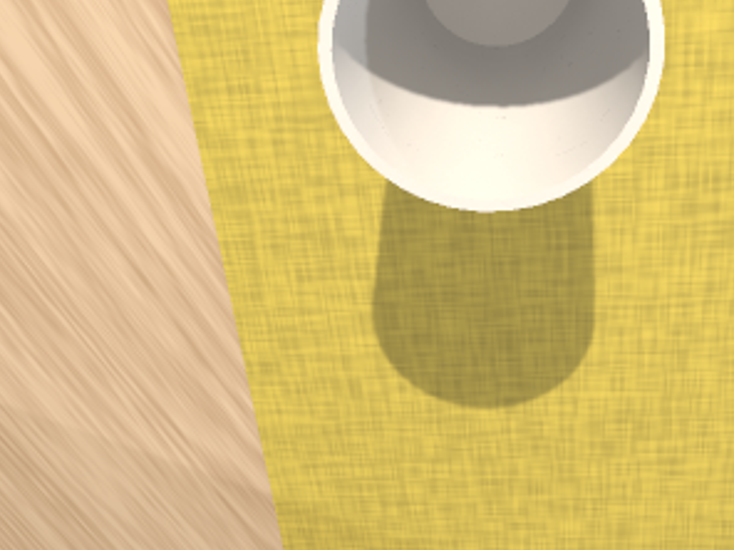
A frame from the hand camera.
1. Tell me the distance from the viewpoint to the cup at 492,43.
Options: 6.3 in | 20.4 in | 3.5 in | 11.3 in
11.3 in
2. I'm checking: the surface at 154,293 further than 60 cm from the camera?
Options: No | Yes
No
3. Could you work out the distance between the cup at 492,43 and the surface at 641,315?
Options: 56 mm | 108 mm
108 mm
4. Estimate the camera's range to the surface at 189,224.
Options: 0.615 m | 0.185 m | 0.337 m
0.337 m
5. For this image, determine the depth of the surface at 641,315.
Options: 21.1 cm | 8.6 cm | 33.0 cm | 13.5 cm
33.0 cm
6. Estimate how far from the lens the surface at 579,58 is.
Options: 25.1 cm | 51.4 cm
25.1 cm
